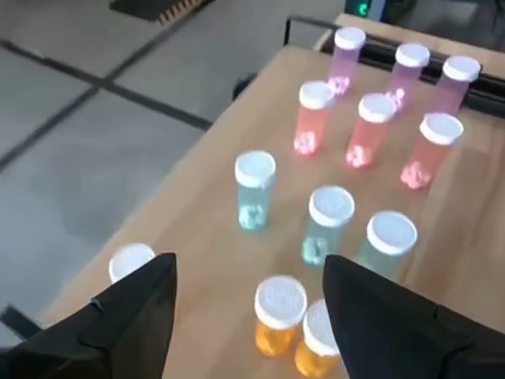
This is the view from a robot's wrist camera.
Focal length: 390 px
[INFO] move to the orange bottle at (280, 298) in tool frame: 1.9 cm right, then 5.6 cm down, then 7.3 cm forward.
